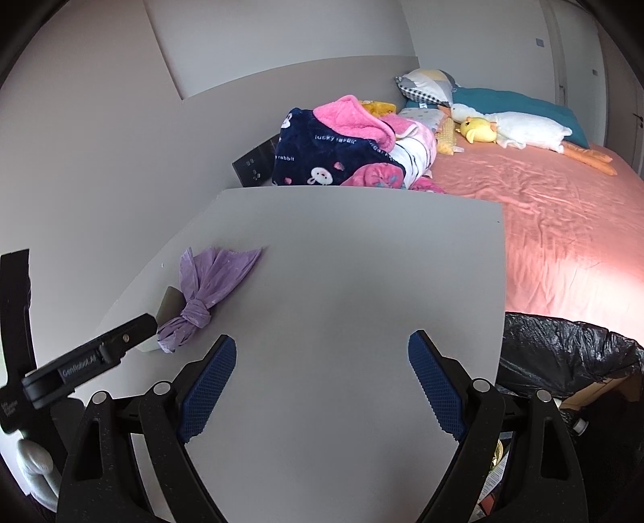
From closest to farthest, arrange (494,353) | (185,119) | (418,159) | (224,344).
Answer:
(224,344) < (494,353) < (185,119) < (418,159)

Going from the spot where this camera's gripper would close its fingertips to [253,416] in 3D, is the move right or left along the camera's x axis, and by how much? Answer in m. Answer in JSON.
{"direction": "left", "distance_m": 0.050}

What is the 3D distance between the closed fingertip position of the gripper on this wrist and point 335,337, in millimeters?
51

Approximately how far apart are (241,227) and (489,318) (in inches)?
12.30

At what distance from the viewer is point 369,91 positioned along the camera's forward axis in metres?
0.928

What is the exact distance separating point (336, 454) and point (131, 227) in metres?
0.426

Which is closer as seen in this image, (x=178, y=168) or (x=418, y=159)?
(x=178, y=168)

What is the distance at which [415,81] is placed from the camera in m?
1.163

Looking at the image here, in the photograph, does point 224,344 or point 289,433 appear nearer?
point 224,344

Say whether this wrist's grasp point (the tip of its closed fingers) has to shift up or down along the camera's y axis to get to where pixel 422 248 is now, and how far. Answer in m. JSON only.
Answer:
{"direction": "up", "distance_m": 0.057}

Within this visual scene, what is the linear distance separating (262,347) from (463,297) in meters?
0.163

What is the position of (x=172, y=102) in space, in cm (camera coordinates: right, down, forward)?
(-27.3, -30.6, 30.8)

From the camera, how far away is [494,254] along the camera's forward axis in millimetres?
184

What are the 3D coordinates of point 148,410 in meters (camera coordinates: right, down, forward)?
(-0.054, 0.044, 0.053)

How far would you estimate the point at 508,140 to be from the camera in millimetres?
860

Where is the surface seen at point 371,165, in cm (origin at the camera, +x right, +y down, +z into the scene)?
(8.4, -18.1, 39.2)

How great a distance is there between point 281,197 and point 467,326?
11.90 inches

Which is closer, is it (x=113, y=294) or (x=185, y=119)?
(x=113, y=294)

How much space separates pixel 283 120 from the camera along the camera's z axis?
0.555m

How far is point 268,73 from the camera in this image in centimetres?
46.3

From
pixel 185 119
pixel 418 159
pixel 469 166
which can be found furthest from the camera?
pixel 469 166

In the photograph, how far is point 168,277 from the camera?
303 mm

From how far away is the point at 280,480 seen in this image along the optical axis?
4.40 inches

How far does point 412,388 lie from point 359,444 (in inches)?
1.90

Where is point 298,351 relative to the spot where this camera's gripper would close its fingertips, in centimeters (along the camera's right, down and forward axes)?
(-1.9, 2.4, 4.8)

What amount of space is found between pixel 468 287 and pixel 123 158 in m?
0.491

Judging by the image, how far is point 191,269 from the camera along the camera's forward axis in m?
0.257
